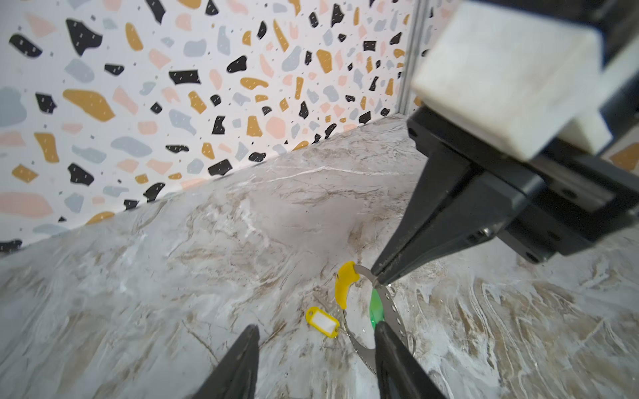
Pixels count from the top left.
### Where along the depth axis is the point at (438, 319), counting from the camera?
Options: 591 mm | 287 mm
287 mm

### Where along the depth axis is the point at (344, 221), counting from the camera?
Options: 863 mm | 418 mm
418 mm

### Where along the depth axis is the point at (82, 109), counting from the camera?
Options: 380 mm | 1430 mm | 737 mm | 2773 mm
380 mm

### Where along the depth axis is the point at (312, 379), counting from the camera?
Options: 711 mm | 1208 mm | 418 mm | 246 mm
246 mm

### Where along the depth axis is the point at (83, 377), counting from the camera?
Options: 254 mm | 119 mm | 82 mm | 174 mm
254 mm

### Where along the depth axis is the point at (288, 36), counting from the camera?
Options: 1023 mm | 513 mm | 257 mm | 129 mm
513 mm

